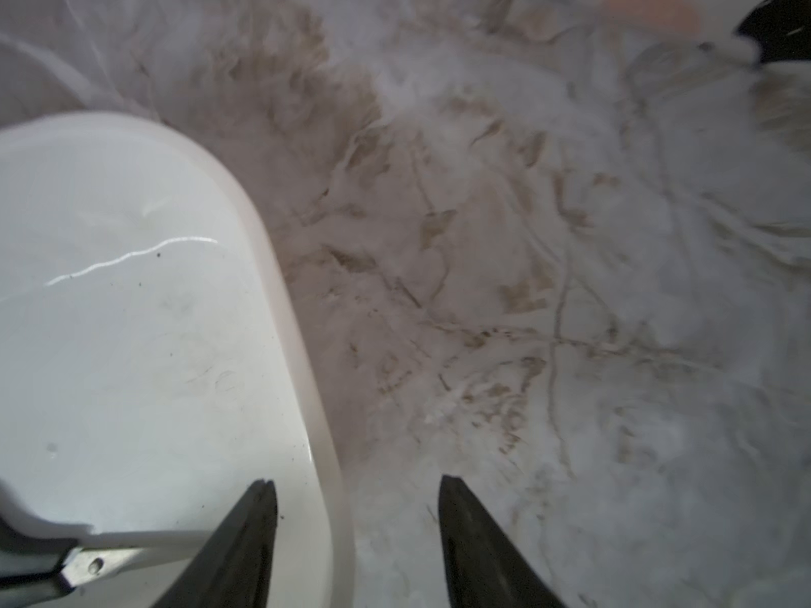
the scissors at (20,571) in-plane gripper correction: 13.8cm to the left and 6.4cm down
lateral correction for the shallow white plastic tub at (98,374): 11.8cm to the left
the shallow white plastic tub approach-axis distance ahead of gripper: 5.9cm
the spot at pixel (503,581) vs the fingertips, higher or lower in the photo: lower
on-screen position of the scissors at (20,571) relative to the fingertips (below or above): below
